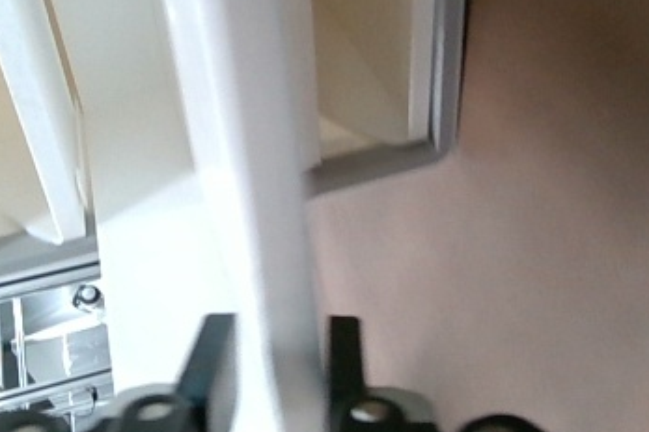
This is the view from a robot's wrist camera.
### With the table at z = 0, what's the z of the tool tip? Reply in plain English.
The tips are 153 millimeters up.

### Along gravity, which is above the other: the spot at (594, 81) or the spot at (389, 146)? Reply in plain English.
The spot at (389, 146) is higher.

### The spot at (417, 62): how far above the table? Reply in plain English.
Its height is 24 millimeters.

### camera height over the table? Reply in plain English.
The camera is at 171 millimeters.

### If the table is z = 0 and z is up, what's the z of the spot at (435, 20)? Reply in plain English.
Its height is 17 millimeters.

